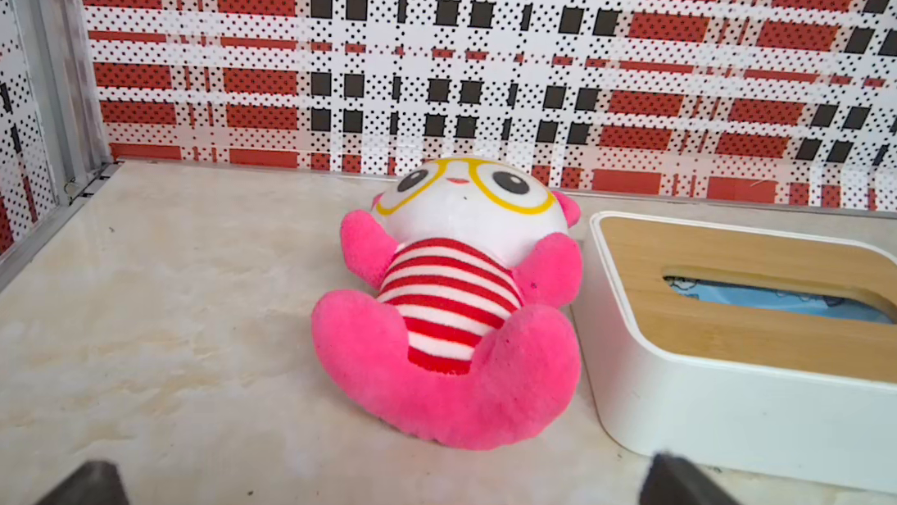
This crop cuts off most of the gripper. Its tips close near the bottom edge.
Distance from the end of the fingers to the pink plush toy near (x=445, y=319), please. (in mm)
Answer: approximately 160 mm
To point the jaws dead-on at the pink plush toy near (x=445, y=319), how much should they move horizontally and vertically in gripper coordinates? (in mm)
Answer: right: 29 mm; down: 80 mm
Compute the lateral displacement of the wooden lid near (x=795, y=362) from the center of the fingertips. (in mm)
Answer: right: 186 mm
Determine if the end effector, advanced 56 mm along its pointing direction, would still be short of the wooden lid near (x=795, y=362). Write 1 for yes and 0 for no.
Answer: 1
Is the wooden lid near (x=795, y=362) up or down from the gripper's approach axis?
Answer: down
